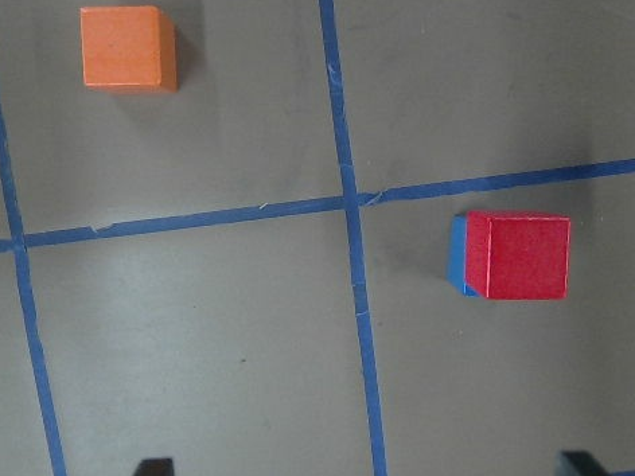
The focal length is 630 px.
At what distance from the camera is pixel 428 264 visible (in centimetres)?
46.1

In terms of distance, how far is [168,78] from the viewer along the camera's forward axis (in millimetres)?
417

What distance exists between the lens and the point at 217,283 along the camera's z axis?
1.515 ft

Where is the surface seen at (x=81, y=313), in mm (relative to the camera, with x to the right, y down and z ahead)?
(-175, 57, 464)

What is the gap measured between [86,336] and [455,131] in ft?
1.018

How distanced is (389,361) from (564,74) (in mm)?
242

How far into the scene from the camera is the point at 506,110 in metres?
0.447

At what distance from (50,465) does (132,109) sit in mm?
279

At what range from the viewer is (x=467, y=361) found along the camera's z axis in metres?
0.470

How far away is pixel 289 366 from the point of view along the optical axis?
47.0 centimetres

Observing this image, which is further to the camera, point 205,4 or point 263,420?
point 263,420

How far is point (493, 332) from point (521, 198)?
0.102m

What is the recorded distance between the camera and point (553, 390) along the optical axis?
1.554 ft

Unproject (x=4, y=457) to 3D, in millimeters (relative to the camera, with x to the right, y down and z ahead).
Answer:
(-240, 169, 477)

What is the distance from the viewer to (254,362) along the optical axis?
469 mm

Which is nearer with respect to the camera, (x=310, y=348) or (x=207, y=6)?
(x=207, y=6)

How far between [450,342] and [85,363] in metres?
0.274

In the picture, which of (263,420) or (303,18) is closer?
(303,18)

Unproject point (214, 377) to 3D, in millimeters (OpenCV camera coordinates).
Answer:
(-78, 105, 471)

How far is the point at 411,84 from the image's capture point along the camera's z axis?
1.458 feet

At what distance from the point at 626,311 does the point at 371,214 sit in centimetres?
20.4
